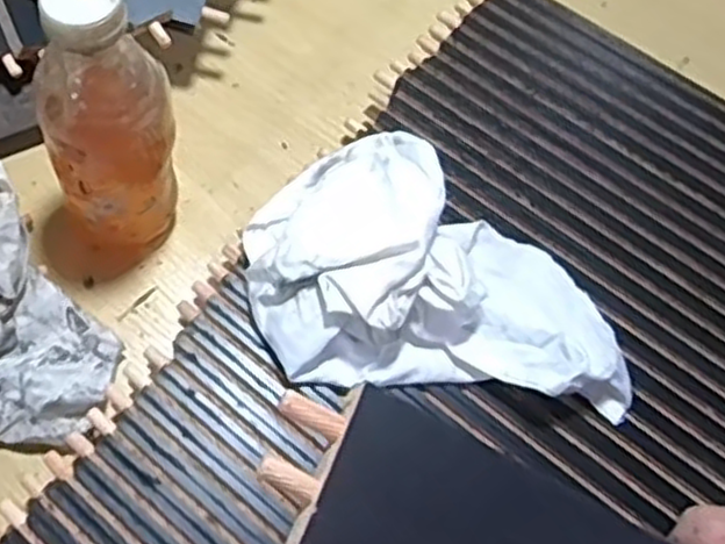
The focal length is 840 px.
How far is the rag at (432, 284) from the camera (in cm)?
47.0
